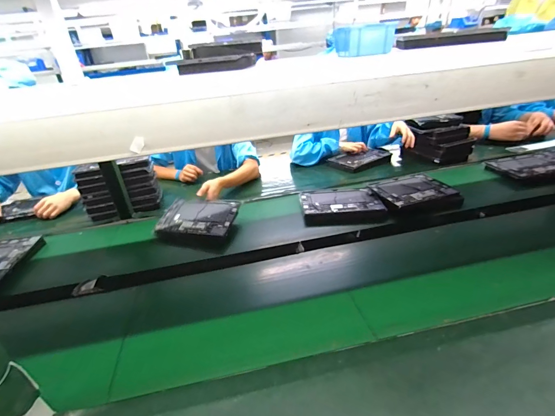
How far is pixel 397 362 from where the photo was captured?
0.52 m

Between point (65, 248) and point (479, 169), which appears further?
point (479, 169)

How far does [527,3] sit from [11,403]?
3.06 m

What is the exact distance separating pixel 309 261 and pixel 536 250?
0.56 m

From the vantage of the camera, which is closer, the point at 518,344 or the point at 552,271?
the point at 518,344

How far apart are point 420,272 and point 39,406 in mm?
817

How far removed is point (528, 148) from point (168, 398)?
159.5cm

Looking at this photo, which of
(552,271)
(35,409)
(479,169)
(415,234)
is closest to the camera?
(35,409)

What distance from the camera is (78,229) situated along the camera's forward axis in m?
0.96

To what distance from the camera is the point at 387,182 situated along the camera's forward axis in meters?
1.04

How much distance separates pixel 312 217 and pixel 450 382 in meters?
0.54

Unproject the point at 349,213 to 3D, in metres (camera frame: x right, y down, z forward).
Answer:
(0.224, 0.017, 0.920)

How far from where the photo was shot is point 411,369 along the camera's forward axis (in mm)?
503

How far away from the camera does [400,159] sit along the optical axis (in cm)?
139.5

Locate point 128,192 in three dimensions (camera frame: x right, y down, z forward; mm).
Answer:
(-532, -53, 983)

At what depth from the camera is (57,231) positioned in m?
0.94

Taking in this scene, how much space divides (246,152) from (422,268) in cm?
80.4

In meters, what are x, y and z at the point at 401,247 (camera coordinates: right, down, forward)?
(0.334, 0.109, 0.794)

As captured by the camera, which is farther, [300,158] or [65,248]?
[300,158]

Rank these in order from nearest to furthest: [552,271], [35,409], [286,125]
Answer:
[286,125], [35,409], [552,271]

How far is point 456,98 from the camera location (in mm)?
346

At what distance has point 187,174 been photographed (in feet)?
4.03

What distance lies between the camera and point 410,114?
0.34 meters
